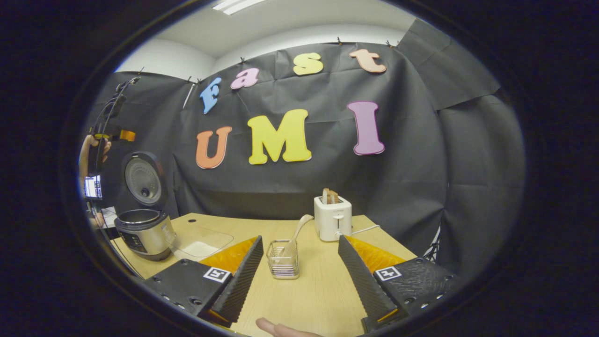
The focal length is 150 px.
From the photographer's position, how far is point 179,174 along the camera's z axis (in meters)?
0.990

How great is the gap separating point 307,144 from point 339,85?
44.3 cm

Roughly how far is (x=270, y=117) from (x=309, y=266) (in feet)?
2.735

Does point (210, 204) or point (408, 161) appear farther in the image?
point (210, 204)

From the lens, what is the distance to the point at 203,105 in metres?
0.932

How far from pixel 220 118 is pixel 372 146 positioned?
38.28 inches

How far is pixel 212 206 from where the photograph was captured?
3.037 feet

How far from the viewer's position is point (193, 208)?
98.1 cm

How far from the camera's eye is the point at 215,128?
2.954ft

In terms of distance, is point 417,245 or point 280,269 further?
point 417,245

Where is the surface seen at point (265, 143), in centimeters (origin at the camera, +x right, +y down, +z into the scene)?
(-17.4, -24.1, 81.2)

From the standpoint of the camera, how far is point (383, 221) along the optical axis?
692 mm

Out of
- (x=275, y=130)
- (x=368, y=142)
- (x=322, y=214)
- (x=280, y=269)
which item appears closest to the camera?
(x=280, y=269)

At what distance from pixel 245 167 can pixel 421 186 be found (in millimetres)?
963

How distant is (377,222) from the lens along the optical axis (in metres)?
0.710

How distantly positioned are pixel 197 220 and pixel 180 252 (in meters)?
0.450

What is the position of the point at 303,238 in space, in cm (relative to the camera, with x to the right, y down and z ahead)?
(2.6, 26.2, 60.5)

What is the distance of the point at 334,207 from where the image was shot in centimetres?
52.2

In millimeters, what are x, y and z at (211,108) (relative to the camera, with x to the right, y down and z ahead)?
(-655, -635, 912)

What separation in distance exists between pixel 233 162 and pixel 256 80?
671 mm

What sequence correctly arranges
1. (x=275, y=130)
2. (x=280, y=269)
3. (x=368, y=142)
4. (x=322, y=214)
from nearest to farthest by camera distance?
(x=280, y=269), (x=322, y=214), (x=368, y=142), (x=275, y=130)

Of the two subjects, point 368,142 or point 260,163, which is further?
point 260,163

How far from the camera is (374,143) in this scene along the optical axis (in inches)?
25.95
